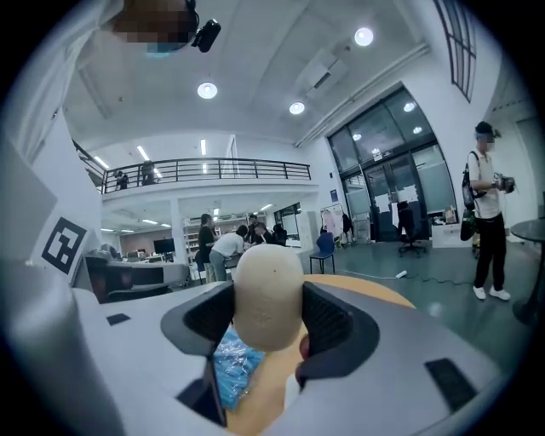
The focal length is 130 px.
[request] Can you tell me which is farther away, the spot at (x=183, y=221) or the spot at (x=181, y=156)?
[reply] spot at (x=181, y=156)
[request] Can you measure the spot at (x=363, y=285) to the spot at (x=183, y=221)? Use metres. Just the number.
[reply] 4.05
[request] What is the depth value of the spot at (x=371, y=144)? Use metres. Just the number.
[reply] 3.10
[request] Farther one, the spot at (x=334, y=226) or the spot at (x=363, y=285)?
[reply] spot at (x=334, y=226)
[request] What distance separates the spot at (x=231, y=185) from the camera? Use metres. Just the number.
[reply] 3.54
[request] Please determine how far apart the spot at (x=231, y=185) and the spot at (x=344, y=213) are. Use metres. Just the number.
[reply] 3.57
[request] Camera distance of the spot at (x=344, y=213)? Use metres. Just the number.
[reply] 3.77
